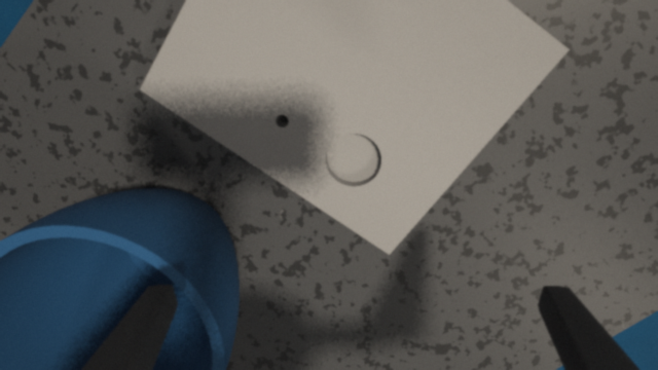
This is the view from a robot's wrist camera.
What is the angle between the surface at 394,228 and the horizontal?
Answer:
0 deg
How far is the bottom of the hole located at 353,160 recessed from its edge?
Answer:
0.6 cm
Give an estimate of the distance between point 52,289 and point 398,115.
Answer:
16.3 cm
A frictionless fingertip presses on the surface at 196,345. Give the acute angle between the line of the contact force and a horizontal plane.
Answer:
13 deg
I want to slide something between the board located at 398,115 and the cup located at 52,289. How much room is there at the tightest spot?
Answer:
2.7 cm
